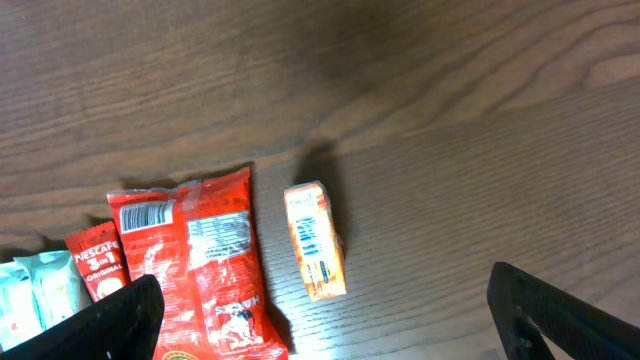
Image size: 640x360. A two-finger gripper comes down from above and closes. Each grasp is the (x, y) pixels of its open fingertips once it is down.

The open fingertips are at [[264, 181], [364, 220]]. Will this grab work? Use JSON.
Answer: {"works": true}

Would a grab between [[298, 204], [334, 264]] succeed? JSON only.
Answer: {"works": false, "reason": "too_narrow"}

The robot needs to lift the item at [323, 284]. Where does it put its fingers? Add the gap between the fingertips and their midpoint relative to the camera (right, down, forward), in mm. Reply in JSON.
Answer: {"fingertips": [[282, 241], [350, 227]], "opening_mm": 51, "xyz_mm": [-1, 41, 237]}

